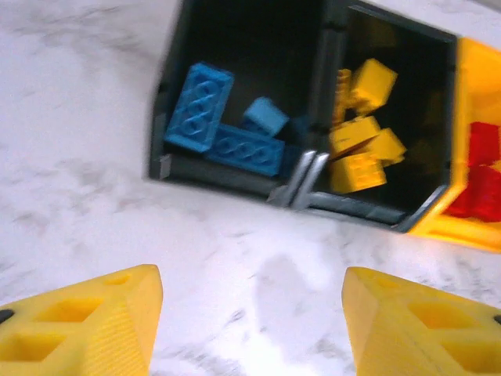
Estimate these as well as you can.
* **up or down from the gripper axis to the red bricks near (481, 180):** Down
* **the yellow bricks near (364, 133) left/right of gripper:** Right
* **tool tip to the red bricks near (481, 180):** 30.5 cm
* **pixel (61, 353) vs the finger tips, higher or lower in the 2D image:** Lower
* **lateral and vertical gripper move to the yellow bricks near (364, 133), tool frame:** Right by 10.3 cm, then down by 2.5 cm
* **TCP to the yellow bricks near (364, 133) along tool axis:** 20.7 cm
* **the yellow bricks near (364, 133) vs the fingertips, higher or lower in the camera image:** Higher
